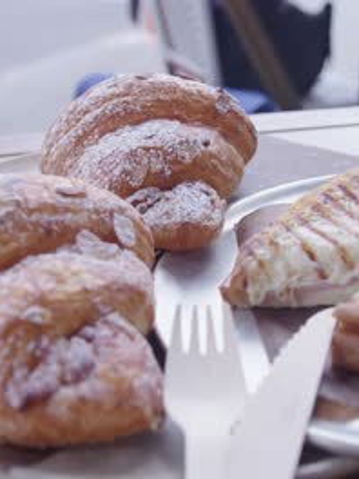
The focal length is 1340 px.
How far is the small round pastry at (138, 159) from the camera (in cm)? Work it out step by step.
Edges: (54, 122), (219, 232)
Physical span ≈ 9.3 cm
Apparent span = √((219 − 54)² + (232 − 122)²) = 198 px
Depth = focal length × physical span / apparent span = 1340 × 9.3 / 198 = 62.9 cm
